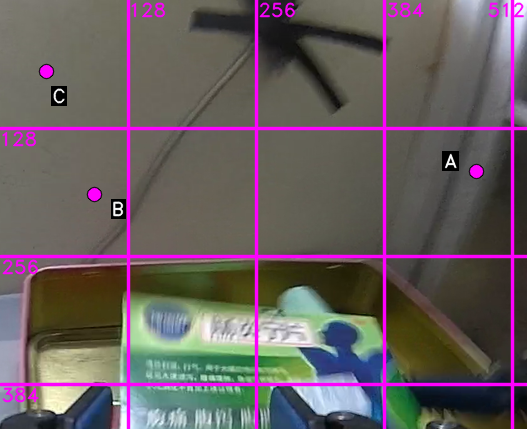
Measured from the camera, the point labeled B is 38 cm away.
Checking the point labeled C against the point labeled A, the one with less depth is the point labeled C.
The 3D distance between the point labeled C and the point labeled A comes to 50 cm.
